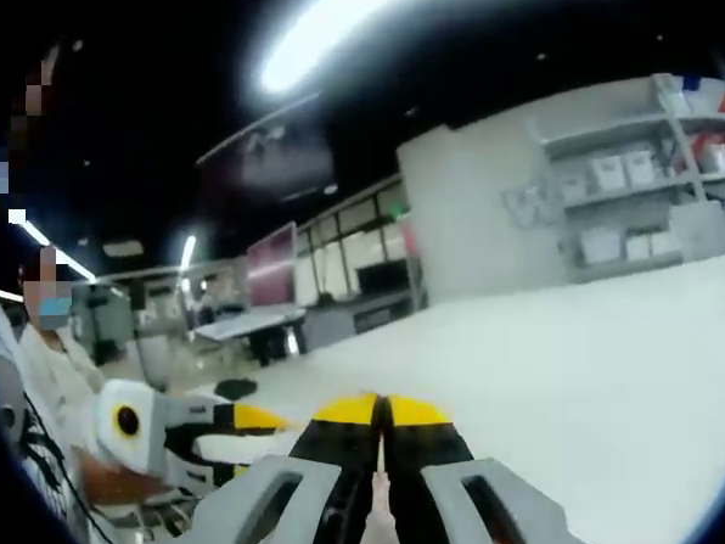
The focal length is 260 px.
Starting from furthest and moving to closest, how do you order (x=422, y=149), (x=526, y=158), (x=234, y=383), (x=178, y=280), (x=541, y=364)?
(x=178, y=280) → (x=422, y=149) → (x=526, y=158) → (x=234, y=383) → (x=541, y=364)

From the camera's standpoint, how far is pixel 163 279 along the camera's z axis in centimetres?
350.4

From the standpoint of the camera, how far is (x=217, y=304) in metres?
4.046

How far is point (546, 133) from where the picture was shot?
1973 mm

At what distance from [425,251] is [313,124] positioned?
2.481 m

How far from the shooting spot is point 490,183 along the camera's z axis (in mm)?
2501

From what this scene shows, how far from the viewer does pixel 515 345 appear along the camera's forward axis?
44.1 centimetres

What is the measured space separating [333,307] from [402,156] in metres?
2.054

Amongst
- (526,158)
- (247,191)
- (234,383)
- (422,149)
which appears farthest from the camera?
(422,149)

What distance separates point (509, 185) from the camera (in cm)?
237.4

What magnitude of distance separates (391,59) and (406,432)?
2628mm

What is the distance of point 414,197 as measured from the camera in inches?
118.35

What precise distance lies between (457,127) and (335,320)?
2.653 meters

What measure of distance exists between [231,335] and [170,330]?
4.116m

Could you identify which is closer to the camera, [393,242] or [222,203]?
[222,203]

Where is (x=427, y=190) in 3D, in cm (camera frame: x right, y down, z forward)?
(76.7, -97.4, 290.1)

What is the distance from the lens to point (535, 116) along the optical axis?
6.585 ft

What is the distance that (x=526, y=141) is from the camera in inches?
84.99

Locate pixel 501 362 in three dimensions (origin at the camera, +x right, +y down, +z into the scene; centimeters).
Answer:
(24.1, 15.7, 38.3)

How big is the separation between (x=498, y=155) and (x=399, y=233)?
1924 mm

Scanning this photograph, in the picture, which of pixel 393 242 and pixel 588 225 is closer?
pixel 588 225

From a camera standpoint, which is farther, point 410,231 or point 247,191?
point 410,231

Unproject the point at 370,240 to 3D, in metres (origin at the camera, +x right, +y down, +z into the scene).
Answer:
(0.133, -0.531, 4.319)
